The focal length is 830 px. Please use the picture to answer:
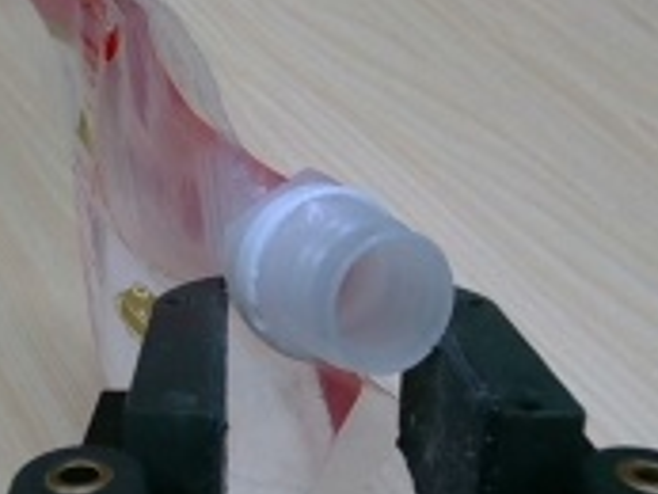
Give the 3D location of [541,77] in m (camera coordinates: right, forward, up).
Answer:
(0.099, 0.408, 0.079)

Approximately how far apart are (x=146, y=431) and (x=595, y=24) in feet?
1.36

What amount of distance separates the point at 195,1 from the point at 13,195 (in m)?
0.15

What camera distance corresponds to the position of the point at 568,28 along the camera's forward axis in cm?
43.1

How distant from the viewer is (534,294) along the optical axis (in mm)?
332

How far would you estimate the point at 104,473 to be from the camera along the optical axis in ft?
0.22

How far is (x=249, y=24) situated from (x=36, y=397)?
0.720 feet

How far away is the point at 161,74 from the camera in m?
0.15

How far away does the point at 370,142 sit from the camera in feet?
1.22

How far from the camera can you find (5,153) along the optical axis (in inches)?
13.90

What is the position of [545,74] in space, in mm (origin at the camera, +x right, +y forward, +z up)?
(101, 409, 81)

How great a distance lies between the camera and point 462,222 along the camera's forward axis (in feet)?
1.15

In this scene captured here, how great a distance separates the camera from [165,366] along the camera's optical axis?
7.9 cm

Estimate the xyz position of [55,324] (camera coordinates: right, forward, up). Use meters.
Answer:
(-0.104, 0.303, -0.029)

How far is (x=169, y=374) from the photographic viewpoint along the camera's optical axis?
0.255 ft

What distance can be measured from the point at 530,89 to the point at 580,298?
0.12 metres

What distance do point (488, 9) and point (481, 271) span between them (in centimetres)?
16.5
